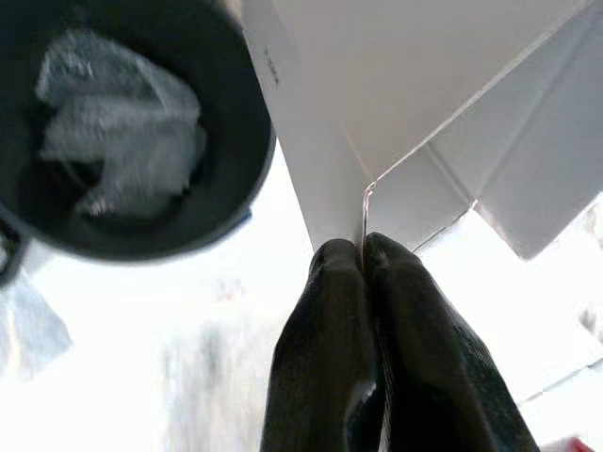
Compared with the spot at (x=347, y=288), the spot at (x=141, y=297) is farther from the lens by 60.3 centimetres.
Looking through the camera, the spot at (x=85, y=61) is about 45.3 centimetres away.
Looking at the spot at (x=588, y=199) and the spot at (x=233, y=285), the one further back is the spot at (x=233, y=285).
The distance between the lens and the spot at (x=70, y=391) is 64.4 centimetres.
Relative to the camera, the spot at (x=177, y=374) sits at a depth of 72.5 centimetres.
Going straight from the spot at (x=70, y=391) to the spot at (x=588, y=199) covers 75.6 centimetres.
